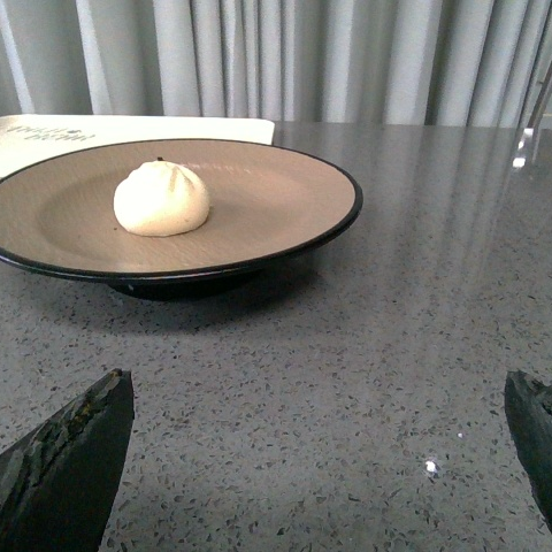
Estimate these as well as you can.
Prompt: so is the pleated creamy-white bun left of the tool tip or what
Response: yes

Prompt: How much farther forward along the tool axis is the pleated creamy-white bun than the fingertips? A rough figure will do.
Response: 177 mm

